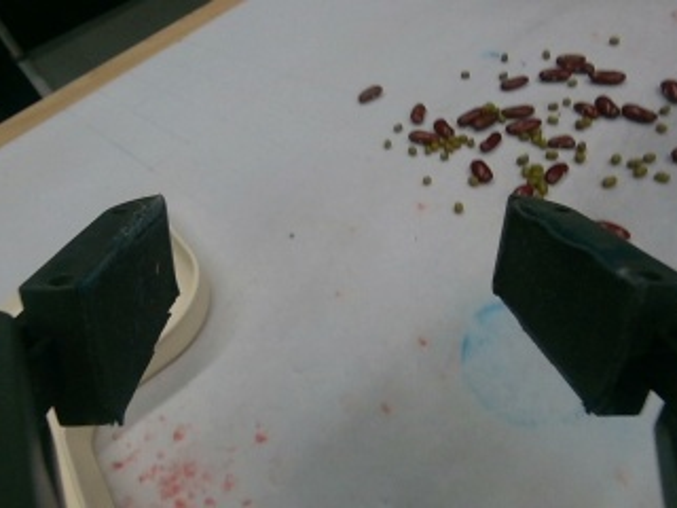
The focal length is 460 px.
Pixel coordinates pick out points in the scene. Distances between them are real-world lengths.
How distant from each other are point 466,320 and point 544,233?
89mm

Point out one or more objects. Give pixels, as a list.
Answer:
- faint blue ring (489,358)

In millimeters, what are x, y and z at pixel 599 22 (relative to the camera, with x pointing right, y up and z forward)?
(163, 145, 295)

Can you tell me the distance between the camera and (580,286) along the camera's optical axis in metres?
0.087

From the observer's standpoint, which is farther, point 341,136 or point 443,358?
point 341,136

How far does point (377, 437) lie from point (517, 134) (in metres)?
0.168

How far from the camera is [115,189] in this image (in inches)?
11.04

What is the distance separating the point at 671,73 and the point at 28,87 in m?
1.719

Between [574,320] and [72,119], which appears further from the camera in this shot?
[72,119]

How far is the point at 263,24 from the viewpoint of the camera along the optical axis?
1.305 feet

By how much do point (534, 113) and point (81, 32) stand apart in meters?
1.657

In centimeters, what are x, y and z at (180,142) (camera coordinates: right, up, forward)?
(-10.5, 7.4, 30.1)

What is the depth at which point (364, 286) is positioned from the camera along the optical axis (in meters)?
0.198

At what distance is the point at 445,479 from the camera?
145 mm

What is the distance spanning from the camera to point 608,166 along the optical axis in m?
0.216

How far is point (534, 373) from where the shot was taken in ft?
0.529

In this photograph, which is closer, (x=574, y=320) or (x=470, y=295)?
(x=574, y=320)

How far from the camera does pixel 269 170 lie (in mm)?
263
